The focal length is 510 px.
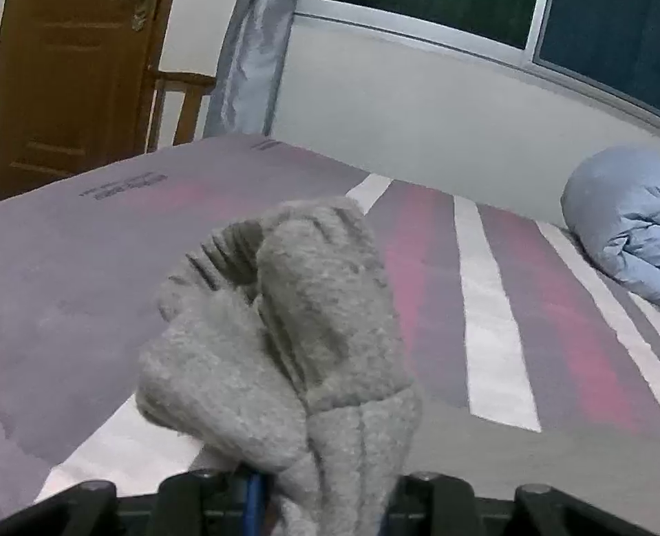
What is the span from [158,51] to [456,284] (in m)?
1.566

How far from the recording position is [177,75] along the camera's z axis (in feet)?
5.502

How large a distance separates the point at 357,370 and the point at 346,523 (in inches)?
1.38

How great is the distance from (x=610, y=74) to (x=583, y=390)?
1.597 meters

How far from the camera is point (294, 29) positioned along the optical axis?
1634mm

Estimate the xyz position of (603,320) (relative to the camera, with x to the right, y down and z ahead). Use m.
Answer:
(0.350, 0.058, 0.589)

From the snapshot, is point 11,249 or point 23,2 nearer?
point 11,249

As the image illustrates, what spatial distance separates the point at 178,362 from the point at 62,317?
26.1cm

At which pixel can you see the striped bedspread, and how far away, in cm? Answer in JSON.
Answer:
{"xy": [495, 331], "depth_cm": 47.5}

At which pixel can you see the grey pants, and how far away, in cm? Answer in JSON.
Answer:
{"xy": [302, 338], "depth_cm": 11.7}

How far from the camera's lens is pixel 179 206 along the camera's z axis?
2.037ft

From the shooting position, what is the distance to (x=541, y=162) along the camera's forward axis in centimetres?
162.2

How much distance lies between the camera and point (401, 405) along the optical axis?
11.4 centimetres

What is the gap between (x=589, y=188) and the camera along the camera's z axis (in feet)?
3.234

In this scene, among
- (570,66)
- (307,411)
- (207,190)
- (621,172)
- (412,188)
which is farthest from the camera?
(570,66)

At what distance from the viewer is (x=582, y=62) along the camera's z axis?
1547 millimetres

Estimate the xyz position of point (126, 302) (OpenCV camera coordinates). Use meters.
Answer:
(-0.158, 0.024, 0.376)

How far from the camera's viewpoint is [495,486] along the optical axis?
9.94 inches

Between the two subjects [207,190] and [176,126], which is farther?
[176,126]
